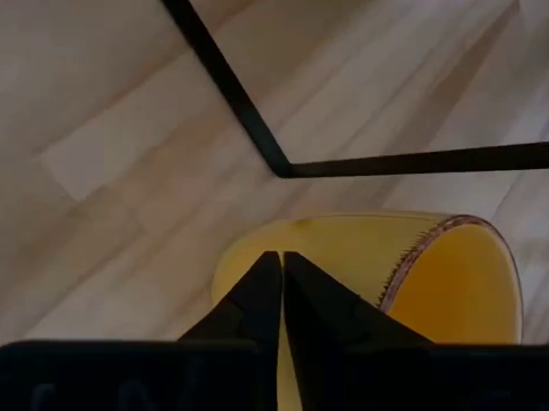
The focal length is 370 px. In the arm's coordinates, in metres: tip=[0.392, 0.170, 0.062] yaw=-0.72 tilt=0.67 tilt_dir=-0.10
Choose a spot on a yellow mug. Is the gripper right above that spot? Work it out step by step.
Yellow mug: at (396, 257)
Going straight down, the gripper lands at: (192, 254)
Gap right in the image ≈ 0.019 m
Gap up in the image ≈ 0.006 m
Image right, in the arm's axes = (cos(yaw), sin(yaw)) = (cos(-0.72), sin(-0.72)) = (0.752, -0.659)
Image up, in the arm's axes = (-sin(yaw), cos(yaw)) = (0.659, 0.752)
Move = gap right × image right + gap up × image up = 0.019 × (0.752, -0.659) + 0.006 × (0.659, 0.752) = (0.018, -0.008) m
New position = tip + move = (0.392, 0.170) + (0.018, -0.008) = (0.410, 0.162) m
Distance to move = √(0.018² + (-0.008)²) = 0.01970 m
Lined up (within 0.02 m)? 0.01970 < 0.02, so yes
